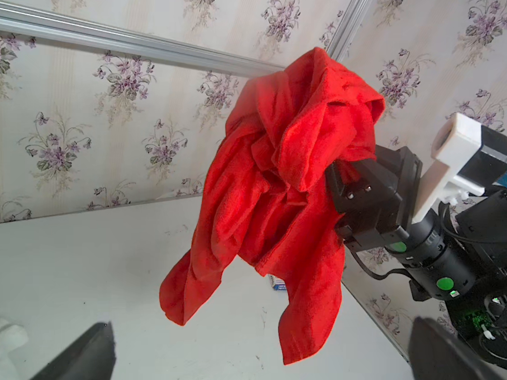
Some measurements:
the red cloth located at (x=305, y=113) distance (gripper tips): 6 inches
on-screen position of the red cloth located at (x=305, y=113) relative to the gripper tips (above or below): above
